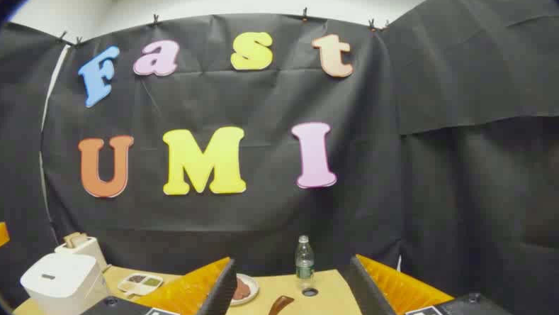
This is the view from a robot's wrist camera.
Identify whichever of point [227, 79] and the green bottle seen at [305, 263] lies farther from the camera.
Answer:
point [227, 79]
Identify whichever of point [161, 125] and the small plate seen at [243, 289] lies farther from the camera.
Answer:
point [161, 125]
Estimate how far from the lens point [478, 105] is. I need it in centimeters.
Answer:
55.5
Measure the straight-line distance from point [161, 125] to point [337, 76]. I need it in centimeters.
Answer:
85.2
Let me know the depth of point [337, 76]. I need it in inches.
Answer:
40.3
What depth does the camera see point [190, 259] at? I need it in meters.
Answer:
0.832
